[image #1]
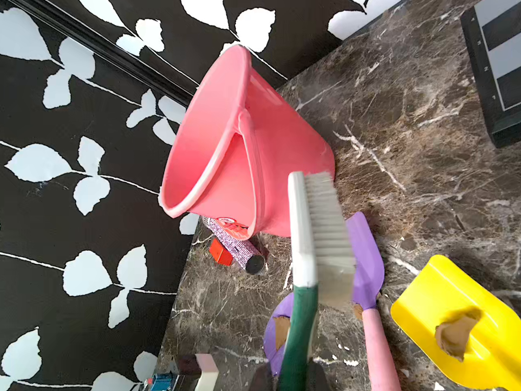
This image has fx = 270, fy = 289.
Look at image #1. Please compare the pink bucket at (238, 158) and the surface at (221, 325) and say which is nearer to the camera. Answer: The pink bucket at (238, 158).
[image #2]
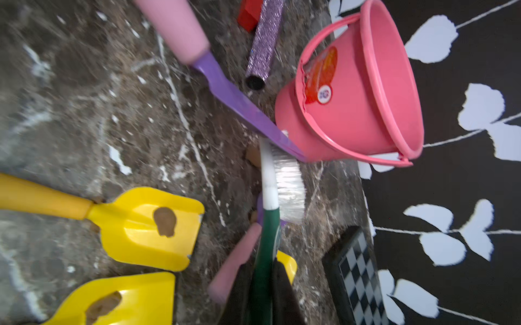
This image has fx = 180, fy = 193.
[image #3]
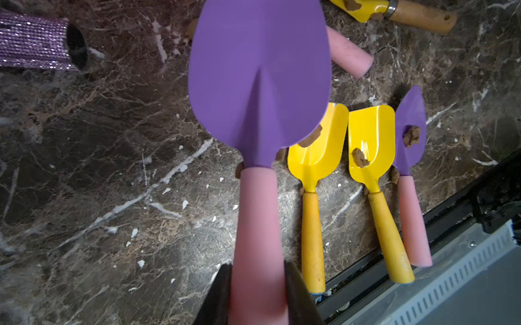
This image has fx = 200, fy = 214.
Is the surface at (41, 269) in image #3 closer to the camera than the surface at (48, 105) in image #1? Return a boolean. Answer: True
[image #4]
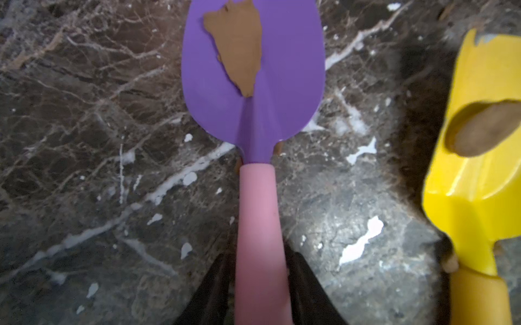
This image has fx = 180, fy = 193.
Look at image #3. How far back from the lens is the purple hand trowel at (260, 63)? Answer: Around 9.7 cm.
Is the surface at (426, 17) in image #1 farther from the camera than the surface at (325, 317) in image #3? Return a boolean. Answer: True
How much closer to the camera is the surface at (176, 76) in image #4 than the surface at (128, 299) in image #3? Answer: 9.9 cm.
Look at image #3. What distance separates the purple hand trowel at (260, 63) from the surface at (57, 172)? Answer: Around 21.4 cm.
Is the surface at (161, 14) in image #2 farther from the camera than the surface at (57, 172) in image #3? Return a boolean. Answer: False
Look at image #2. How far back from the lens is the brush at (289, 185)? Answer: Around 12.1 cm.
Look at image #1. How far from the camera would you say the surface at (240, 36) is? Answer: Around 60.1 cm.
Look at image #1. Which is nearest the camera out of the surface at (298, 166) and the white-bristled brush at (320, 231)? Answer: The white-bristled brush at (320, 231).
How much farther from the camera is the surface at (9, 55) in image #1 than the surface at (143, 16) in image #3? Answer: 46.5 cm.
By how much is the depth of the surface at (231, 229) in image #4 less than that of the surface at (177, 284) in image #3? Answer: 11.5 cm.
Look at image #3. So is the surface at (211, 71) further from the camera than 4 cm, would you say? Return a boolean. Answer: True
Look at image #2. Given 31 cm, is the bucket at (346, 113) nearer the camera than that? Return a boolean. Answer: True
